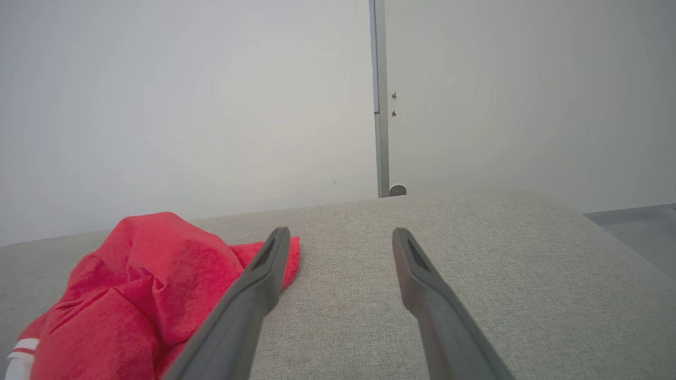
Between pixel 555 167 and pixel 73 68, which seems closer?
pixel 73 68

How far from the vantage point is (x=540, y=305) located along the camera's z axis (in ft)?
0.718

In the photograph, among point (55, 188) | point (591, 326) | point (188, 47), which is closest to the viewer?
point (591, 326)

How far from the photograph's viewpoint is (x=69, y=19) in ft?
1.380

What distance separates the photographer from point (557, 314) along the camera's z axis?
0.687 ft

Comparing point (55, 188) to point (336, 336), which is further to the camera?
point (55, 188)

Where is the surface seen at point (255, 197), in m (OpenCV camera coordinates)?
(-0.189, 0.015, 0.605)

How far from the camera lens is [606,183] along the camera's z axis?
2.248 ft

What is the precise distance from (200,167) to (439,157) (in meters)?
0.555

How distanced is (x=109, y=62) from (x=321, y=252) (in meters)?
0.528

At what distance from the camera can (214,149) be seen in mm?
549

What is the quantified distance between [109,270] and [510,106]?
746 millimetres

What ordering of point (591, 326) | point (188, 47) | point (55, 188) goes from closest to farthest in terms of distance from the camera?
point (591, 326) → point (188, 47) → point (55, 188)

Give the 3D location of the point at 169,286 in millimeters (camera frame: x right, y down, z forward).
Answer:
(-123, 70, 189)

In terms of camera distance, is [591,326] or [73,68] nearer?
[591,326]

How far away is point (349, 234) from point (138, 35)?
50.5 centimetres

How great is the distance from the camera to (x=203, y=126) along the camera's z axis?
20.69 inches

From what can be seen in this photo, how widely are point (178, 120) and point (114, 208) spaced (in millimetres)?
297

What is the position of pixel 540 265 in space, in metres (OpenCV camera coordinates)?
(0.205, 0.076, 0.258)

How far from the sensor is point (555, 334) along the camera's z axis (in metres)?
0.196

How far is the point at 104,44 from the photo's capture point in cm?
44.3

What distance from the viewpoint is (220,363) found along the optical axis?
0.197ft

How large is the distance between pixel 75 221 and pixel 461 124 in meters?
0.968
